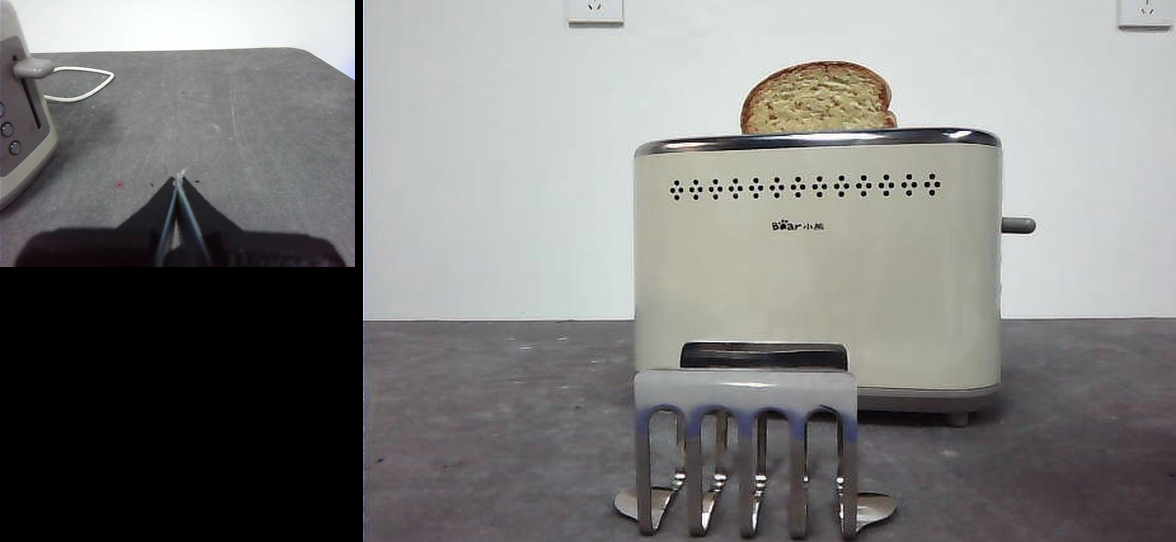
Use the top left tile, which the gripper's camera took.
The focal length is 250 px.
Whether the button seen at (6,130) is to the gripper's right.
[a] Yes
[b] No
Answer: [b] No
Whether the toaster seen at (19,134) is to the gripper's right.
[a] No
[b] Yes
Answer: [a] No
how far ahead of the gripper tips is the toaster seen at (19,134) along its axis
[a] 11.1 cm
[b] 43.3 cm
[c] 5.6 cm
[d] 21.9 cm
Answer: [a] 11.1 cm
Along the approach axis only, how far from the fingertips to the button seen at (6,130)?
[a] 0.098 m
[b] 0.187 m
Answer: [a] 0.098 m
